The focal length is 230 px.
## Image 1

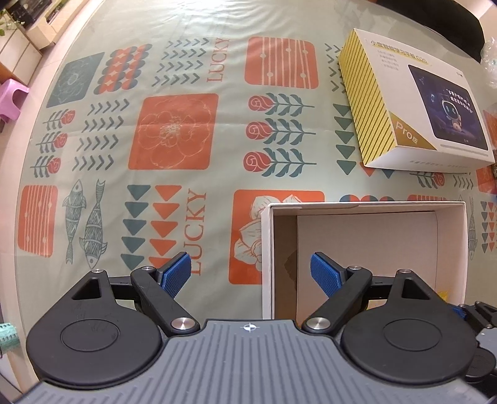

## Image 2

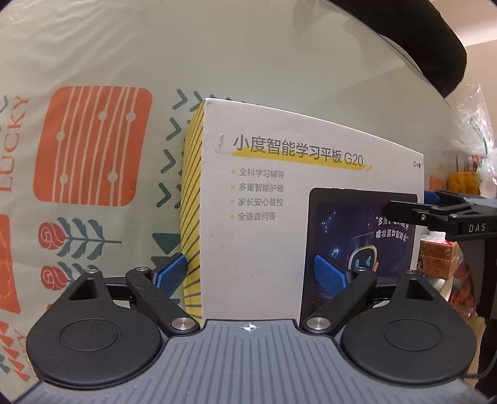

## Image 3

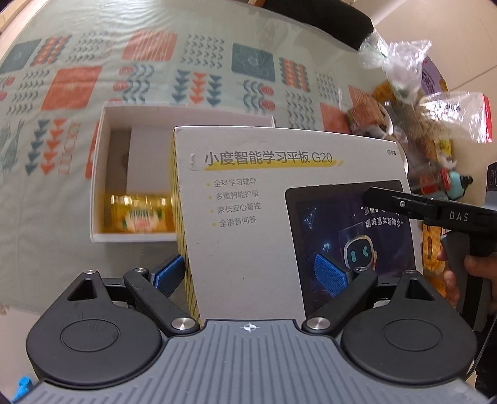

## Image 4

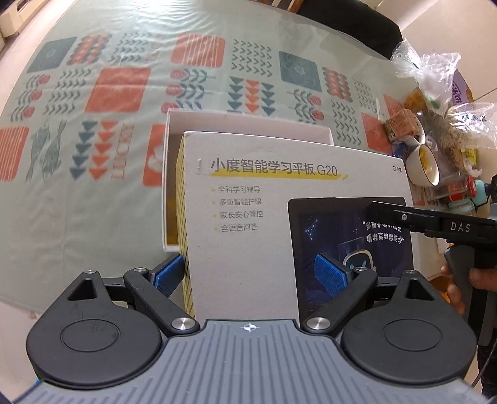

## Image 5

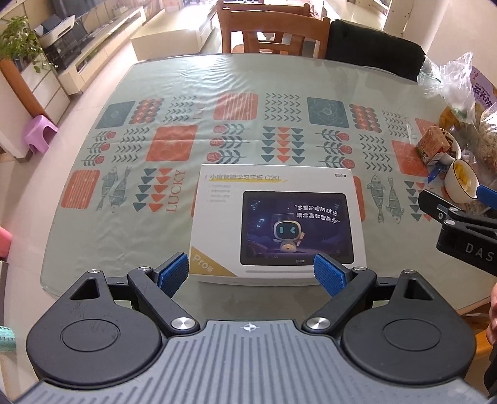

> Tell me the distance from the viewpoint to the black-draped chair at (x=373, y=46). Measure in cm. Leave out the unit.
64.1
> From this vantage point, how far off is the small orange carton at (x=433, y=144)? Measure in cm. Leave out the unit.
41.2
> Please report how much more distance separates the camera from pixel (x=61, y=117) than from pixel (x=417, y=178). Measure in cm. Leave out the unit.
123.9
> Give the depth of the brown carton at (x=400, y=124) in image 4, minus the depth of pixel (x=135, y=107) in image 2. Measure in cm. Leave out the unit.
29.2
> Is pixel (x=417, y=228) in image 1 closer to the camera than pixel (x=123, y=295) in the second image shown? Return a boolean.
false
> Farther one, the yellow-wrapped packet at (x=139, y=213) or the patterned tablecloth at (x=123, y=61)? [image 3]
patterned tablecloth
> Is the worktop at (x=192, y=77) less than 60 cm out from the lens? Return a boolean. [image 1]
true
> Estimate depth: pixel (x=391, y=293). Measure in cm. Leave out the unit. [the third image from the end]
8.2
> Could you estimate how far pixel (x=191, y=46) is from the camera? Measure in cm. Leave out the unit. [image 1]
28.1
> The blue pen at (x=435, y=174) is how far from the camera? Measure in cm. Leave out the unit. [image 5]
43.1
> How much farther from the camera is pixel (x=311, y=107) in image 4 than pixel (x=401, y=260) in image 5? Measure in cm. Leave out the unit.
7.6
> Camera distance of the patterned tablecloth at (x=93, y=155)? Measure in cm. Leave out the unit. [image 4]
28.5
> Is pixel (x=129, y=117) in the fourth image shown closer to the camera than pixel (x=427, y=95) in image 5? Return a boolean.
true
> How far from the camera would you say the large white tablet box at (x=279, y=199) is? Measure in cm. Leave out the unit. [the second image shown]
13.9
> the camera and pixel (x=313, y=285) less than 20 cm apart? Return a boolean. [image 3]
true
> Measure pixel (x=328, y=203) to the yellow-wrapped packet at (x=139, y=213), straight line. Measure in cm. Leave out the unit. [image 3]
21.0
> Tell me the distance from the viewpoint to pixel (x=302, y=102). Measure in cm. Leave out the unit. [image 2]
22.9
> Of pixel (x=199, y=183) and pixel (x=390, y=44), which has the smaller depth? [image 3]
pixel (x=199, y=183)
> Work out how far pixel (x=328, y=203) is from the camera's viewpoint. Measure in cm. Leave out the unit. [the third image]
15.9
